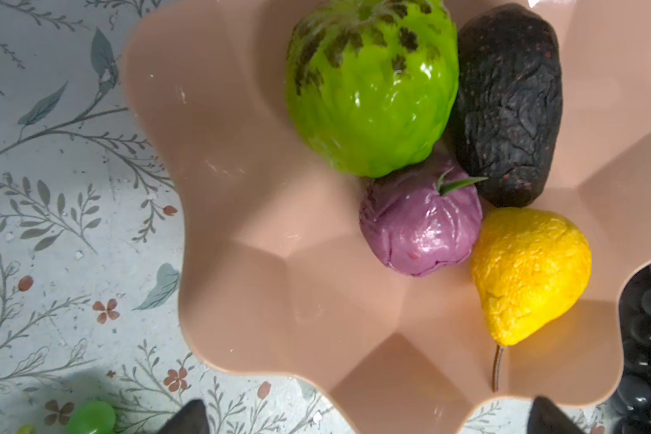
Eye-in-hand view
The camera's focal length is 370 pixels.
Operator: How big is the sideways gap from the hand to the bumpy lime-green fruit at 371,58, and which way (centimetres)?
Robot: Something like 0.2 cm right.
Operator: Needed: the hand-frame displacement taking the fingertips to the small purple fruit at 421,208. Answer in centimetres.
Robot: Travel 2.5 cm right, 1.7 cm up and 7.9 cm forward.
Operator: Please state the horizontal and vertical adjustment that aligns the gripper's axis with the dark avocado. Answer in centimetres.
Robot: Move 6.2 cm right and 4.7 cm up to align with the dark avocado.
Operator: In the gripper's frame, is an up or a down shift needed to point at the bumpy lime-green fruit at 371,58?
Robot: For pointing at the bumpy lime-green fruit at 371,58, the required vertical shift in the tool frame is up.
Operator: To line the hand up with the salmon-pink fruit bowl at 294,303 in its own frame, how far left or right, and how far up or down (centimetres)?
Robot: To center the salmon-pink fruit bowl at 294,303 on the tool axis, the gripper moves 3.3 cm left and 2.6 cm down.
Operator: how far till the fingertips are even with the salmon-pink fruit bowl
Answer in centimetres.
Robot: About 7.2 cm, forward only.
